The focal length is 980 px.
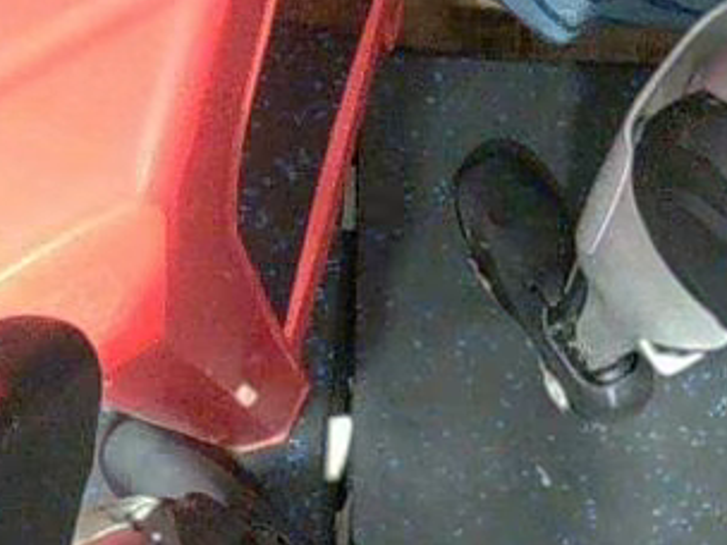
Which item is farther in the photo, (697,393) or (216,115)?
(697,393)

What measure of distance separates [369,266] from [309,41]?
0.159 m

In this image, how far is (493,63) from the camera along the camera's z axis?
664mm

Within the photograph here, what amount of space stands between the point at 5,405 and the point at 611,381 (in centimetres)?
57.0

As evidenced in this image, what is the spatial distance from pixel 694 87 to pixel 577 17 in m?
0.289

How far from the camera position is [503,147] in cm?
66.0

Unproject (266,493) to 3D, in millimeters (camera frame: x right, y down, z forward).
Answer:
(-68, 152, 664)

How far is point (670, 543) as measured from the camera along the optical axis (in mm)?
668

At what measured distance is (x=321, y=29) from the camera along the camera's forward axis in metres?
0.660

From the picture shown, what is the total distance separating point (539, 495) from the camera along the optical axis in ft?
2.173

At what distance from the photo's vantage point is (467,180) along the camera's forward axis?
0.656 meters

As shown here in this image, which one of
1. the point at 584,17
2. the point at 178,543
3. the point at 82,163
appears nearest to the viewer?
the point at 82,163

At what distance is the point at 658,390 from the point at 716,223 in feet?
1.342

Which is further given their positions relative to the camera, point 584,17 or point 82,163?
point 584,17

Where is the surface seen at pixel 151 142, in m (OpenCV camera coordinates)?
(-0.047, -0.029, 0.210)

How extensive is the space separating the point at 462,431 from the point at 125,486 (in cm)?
22.7

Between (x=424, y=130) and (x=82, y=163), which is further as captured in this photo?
(x=424, y=130)

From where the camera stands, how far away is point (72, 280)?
0.216 meters

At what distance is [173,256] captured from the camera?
0.770 ft

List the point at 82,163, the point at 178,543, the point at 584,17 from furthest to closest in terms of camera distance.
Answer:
the point at 584,17 → the point at 178,543 → the point at 82,163

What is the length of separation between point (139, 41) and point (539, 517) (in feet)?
1.734

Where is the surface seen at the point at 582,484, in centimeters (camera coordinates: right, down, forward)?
(14.8, 14.4, 66.4)

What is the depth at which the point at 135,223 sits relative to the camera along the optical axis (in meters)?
0.212
